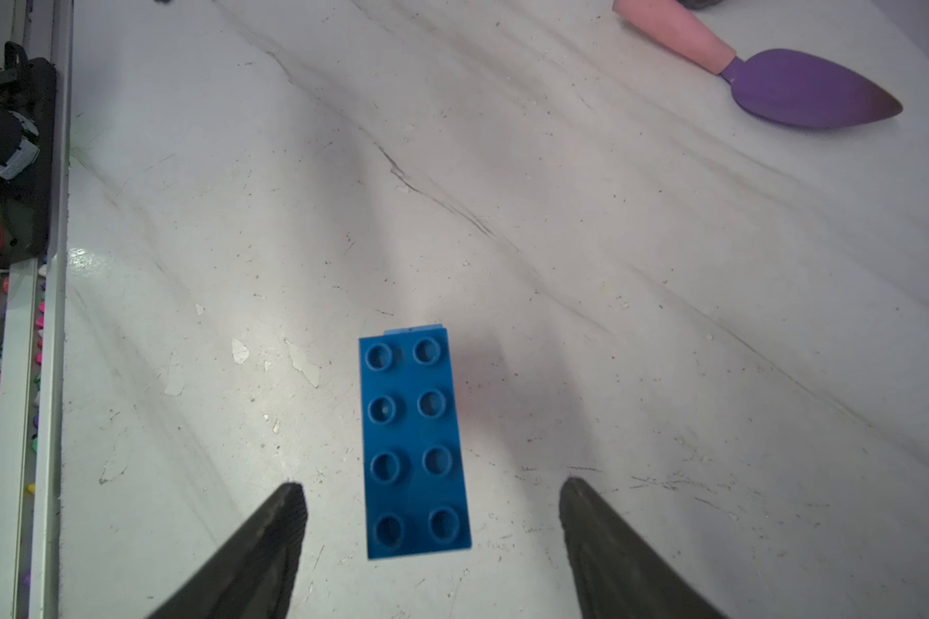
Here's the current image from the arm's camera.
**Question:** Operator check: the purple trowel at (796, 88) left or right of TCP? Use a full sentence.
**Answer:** To grasp the purple trowel at (796, 88), the jaws have to slide right.

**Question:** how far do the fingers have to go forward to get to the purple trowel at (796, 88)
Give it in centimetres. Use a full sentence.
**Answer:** The gripper's remaining advance to be level with the purple trowel at (796, 88) is 24.7 cm.

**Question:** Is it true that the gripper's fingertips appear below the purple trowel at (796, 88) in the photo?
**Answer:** Yes.

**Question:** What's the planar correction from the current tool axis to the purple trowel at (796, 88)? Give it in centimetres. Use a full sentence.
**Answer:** Aligning the claw with the purple trowel at (796, 88) in the gripper frame takes 28.2 cm right and 10.6 cm up.

